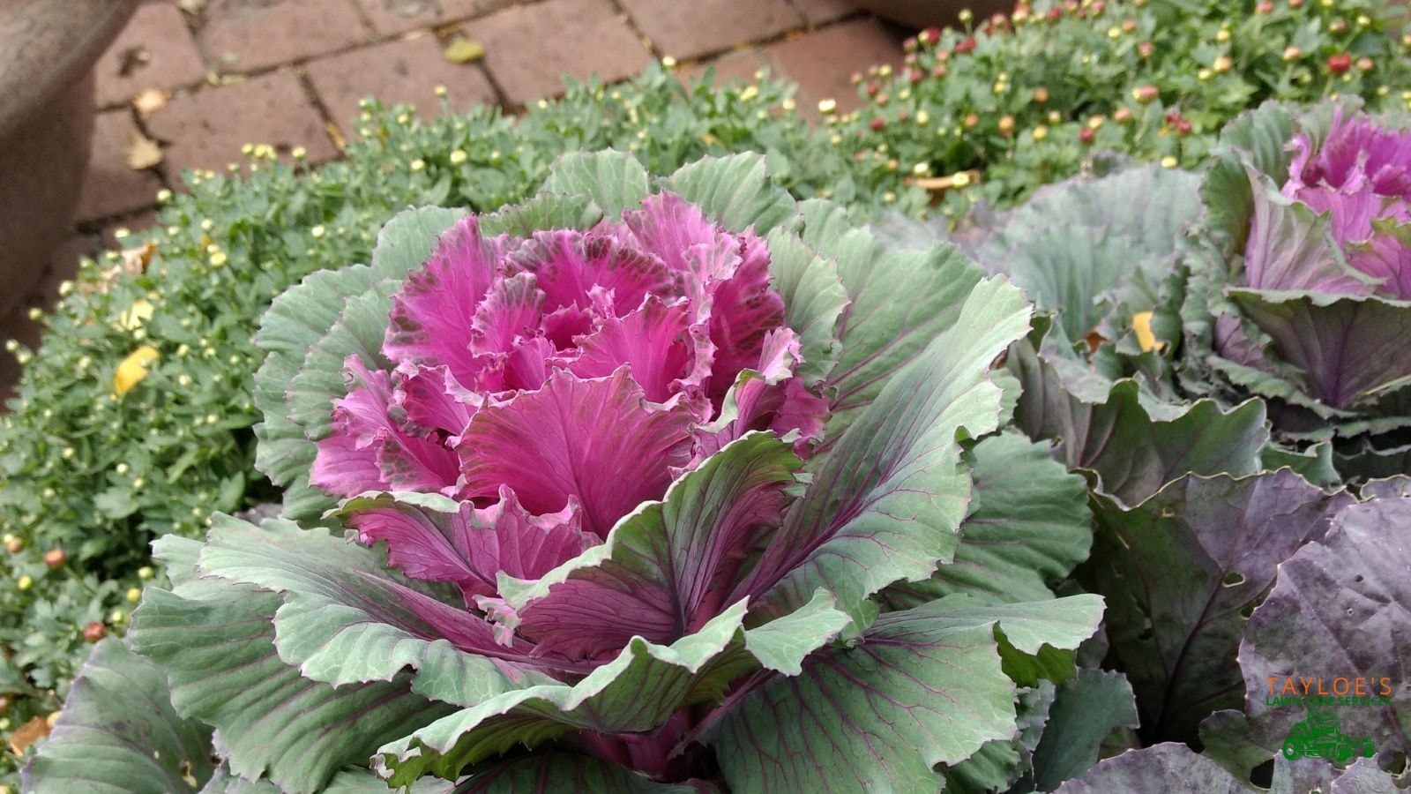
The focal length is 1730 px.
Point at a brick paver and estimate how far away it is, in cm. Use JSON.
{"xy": [239, 123], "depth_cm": 166.1}
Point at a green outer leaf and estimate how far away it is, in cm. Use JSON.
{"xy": [600, 695], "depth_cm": 55.1}
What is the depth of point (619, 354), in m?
0.59
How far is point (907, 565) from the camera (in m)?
0.57
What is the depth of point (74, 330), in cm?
112.0
